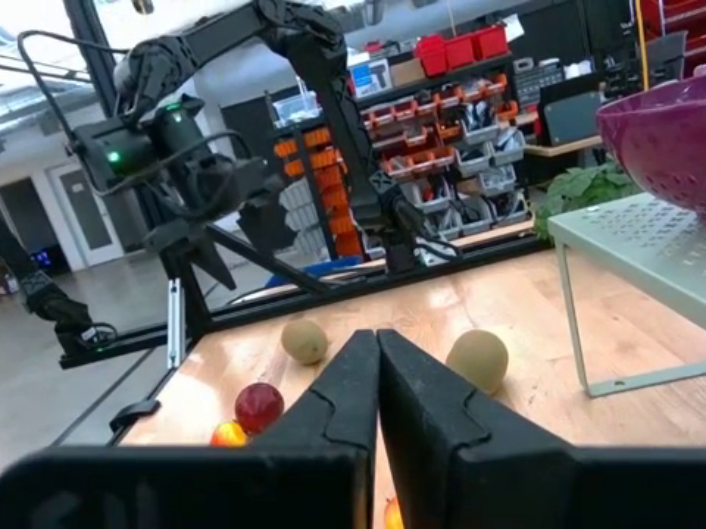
Which image half, right or left, should the arm drop a lid in so it shares a side with the part of the purple bowl @ 694,137?
right

If I poke the purple bowl @ 694,137 on its left side, will it slide toward the centre of the photo?
no

